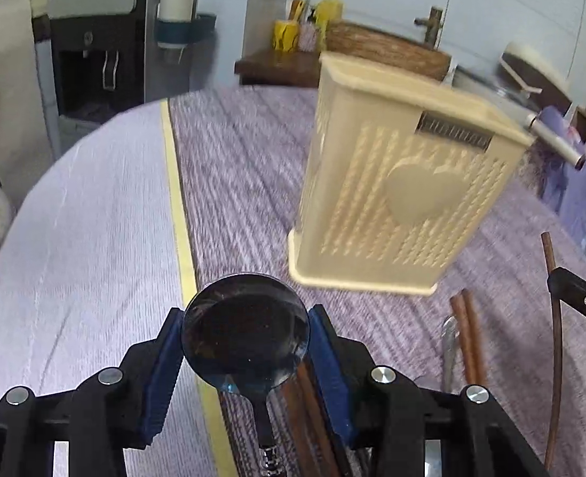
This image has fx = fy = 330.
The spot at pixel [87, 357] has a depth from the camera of 16.3cm.
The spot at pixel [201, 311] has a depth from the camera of 10.0cm.
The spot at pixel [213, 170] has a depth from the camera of 33.5cm.
